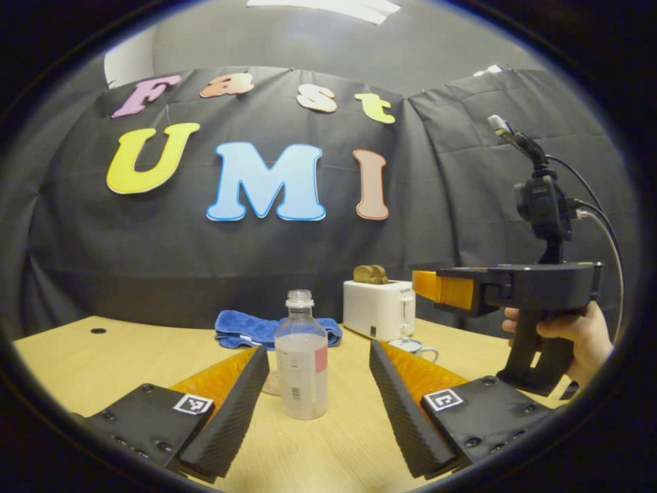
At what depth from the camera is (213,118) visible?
2.039 ft

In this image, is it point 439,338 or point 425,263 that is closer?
point 439,338

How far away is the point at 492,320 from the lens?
0.58 m

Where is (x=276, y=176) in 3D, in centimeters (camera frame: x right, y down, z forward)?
(-17.0, -26.4, 67.1)

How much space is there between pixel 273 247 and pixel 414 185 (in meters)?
0.70

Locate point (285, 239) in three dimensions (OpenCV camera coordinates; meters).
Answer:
(-0.131, -0.023, 0.659)

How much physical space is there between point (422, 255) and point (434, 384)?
0.83 metres

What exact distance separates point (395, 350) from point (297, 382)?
0.486 ft

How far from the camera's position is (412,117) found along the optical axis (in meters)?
1.02

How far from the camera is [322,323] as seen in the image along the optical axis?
1.913 feet

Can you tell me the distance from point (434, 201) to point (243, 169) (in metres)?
0.80

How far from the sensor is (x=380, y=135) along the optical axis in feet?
2.99

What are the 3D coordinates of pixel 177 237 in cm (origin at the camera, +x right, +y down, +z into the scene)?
(-45.6, -3.5, 54.8)

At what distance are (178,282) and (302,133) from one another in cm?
74.9

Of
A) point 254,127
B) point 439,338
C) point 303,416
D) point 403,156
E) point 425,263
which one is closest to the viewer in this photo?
point 303,416

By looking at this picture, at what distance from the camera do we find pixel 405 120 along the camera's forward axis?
1.02m

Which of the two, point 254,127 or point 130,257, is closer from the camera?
point 130,257

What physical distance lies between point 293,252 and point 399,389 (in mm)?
603

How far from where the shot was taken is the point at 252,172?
25.37 inches

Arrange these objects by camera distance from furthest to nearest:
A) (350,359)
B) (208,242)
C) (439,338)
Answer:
(208,242) > (439,338) > (350,359)

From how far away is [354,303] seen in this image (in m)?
0.59

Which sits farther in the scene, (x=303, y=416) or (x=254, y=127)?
(x=254, y=127)

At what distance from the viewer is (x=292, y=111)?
753 millimetres
